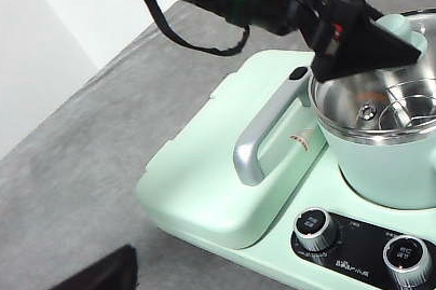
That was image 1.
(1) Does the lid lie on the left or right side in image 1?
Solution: right
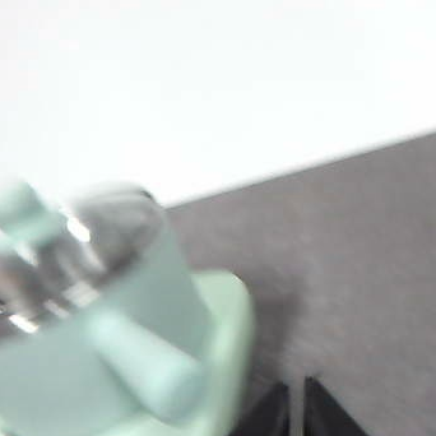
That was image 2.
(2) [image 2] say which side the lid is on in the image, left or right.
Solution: left
